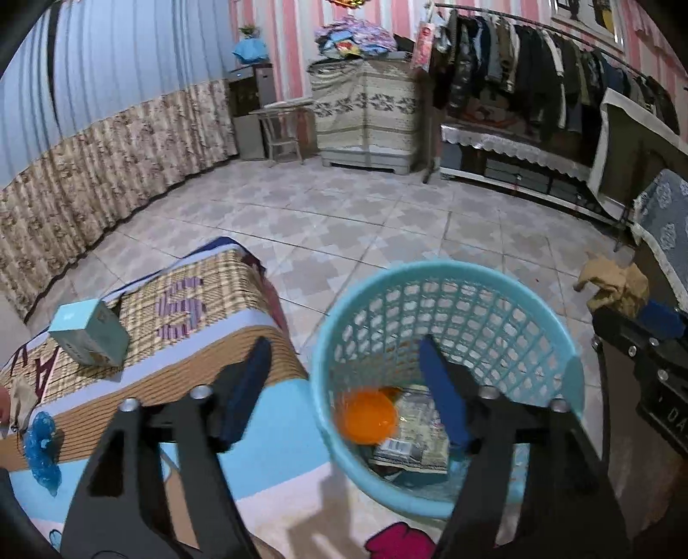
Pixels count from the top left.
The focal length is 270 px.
**Question:** does the snack wrapper sit further than 43 centimeters away from the lens
Write 1 for yes and 0 for no. Write 'skip' for anything that's not in the picture.
**Answer:** 0

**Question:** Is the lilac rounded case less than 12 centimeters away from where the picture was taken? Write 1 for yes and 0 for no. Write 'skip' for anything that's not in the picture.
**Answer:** skip

**Question:** What is the Euclidean distance between the spot at pixel <423, 439> and the spot at pixel <434, 71>? No need to be exact.
**Answer:** About 193 centimeters

